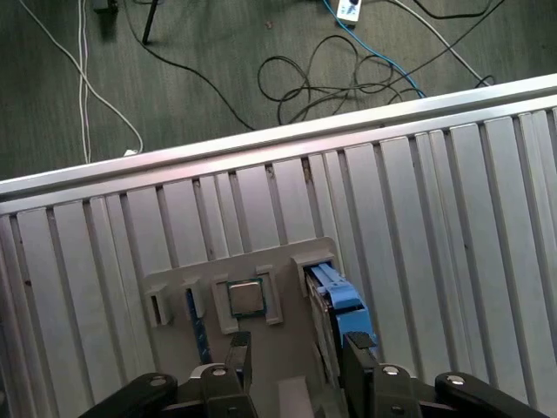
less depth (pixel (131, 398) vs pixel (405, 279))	pixel (131, 398)
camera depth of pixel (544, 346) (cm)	38.4
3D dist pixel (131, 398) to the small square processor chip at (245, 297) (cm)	25.9
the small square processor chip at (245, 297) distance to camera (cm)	35.3
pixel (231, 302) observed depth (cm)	35.3
